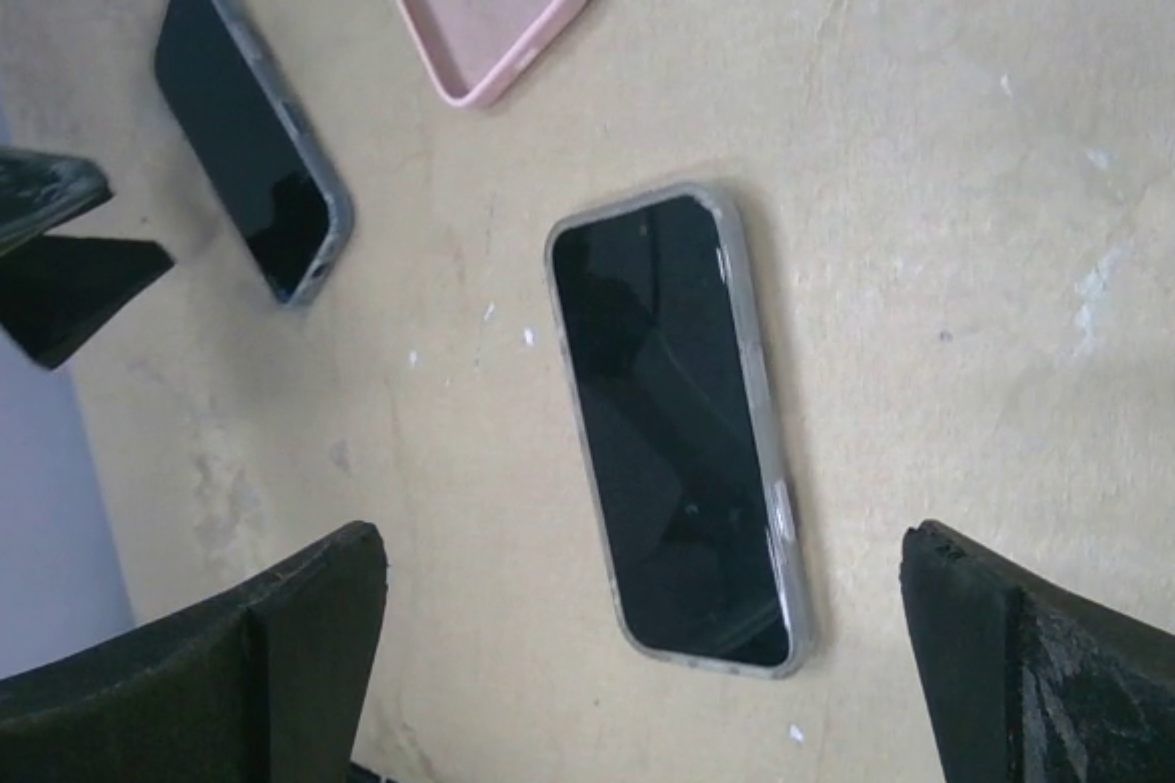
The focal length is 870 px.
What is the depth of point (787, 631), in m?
0.261
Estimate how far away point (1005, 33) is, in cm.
19.6
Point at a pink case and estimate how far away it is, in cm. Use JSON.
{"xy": [485, 5], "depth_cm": 28.8}
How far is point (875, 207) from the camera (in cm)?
22.5
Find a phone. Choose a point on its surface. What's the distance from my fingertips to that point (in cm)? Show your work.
Where the fingertips would meet: pixel (643, 540), depth ≈ 15.0 cm
Phone: pixel (651, 255), depth ≈ 25.9 cm
Forward = object depth - fingertip depth = 25.9 - 15.0 = 10.9 cm
Right of the fingertips ≈ 0.1 cm
Down from the fingertips ≈ -7.3 cm
Distance = √(forward² + right² + down²) = √(10.9² + 0.1² + (-7.3)²) = 13.1 cm
